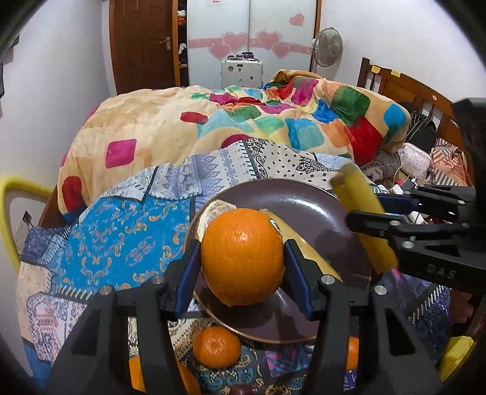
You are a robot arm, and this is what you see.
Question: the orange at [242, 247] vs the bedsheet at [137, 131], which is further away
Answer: The bedsheet.

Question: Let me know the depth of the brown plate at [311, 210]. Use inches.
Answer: 8.7 in.

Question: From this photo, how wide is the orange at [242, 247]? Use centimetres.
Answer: 4.7 cm.

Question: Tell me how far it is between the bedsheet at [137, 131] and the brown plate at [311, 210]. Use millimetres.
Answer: 479 mm.

